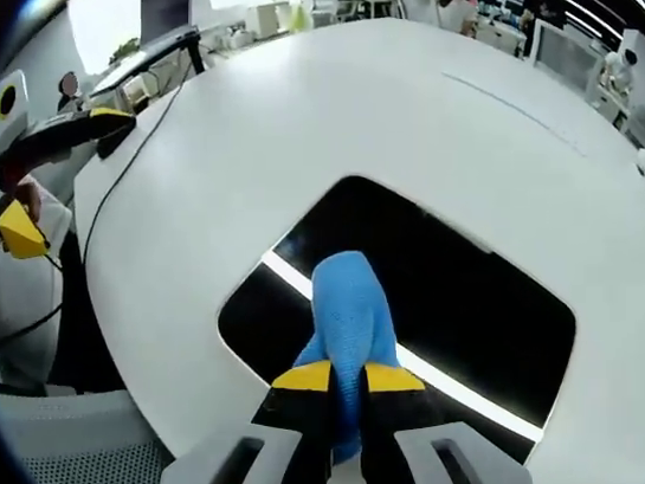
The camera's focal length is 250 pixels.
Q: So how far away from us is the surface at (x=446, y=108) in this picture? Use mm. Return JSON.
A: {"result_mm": 256}
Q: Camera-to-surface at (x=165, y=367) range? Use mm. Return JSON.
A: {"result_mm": 134}
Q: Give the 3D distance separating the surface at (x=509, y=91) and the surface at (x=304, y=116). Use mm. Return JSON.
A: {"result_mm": 400}
